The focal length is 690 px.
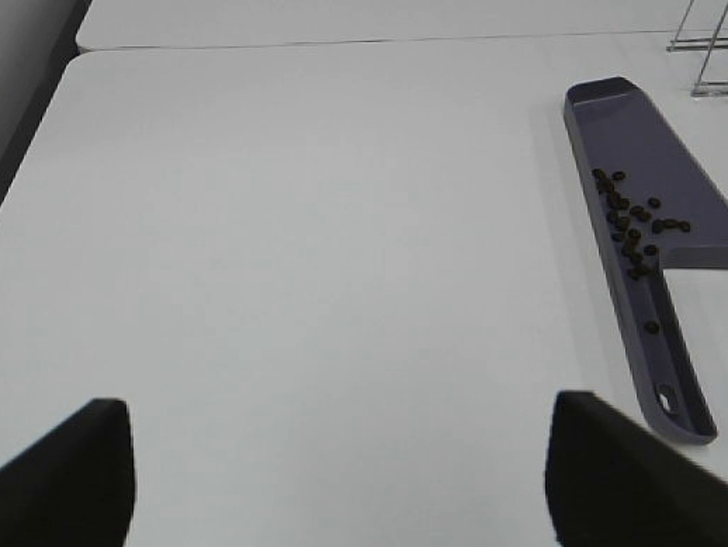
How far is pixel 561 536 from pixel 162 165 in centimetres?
50.0

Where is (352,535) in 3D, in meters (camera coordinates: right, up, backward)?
(-0.006, -0.134, -0.361)

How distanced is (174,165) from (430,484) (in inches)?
12.98

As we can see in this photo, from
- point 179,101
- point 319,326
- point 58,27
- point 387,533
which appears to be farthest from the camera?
point 58,27

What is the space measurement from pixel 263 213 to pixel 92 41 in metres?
0.320

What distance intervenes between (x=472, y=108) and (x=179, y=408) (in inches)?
14.30

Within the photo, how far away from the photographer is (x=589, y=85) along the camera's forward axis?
60.4 cm

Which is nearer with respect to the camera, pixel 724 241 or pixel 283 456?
pixel 283 456

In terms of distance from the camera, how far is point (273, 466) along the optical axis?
386 millimetres

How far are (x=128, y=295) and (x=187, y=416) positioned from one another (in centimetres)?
10.8

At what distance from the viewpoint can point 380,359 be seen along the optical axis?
0.435m

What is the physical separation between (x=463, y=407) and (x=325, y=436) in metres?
0.083

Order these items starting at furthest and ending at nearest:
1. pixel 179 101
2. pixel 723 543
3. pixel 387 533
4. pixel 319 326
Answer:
pixel 179 101 → pixel 319 326 → pixel 387 533 → pixel 723 543

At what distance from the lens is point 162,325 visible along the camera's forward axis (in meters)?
0.451

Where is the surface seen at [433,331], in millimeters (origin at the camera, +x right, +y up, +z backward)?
(45, -37, -450)

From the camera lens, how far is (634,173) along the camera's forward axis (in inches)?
21.62

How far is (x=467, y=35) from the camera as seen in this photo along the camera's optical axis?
693 mm

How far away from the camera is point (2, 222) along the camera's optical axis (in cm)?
51.6

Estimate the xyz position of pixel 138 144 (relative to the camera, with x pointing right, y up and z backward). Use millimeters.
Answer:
(-190, 109, -577)

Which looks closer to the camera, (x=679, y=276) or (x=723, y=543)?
(x=723, y=543)

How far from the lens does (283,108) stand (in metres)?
0.610

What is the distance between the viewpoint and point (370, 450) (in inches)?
15.47

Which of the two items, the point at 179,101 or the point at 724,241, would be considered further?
the point at 179,101
